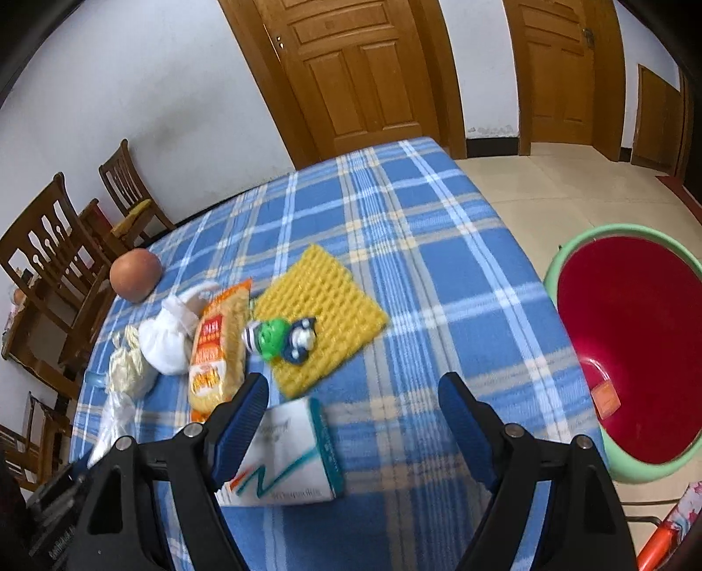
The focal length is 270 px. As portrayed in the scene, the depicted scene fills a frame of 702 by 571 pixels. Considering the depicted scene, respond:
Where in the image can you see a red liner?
[632,347]

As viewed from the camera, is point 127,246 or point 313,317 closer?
point 313,317

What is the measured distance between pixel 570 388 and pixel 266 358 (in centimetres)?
16.8

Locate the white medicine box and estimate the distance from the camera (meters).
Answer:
(285, 457), 0.108 meters

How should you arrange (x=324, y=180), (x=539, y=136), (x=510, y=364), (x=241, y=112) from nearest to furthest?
(x=510, y=364) < (x=324, y=180) < (x=241, y=112) < (x=539, y=136)

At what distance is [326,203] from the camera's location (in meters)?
0.26

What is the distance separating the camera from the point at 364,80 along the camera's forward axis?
1.12m

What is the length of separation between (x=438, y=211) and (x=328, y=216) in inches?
3.99

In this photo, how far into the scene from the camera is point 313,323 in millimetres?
151

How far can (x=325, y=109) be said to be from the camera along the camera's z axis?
1.28 meters

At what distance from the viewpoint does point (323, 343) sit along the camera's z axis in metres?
0.15

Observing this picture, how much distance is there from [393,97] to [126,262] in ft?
5.16

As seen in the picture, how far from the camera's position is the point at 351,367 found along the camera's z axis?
14.9 centimetres

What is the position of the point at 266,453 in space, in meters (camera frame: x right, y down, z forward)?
(-0.041, 0.072, 0.112)

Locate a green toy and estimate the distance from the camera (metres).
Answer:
(281, 341), 0.142 metres

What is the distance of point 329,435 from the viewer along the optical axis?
12.9cm

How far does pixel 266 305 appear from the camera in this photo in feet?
0.58

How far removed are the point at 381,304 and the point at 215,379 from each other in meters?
0.11

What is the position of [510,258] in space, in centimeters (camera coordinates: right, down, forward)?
(10.7, -3.2, 15.8)

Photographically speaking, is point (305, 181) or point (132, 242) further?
point (132, 242)
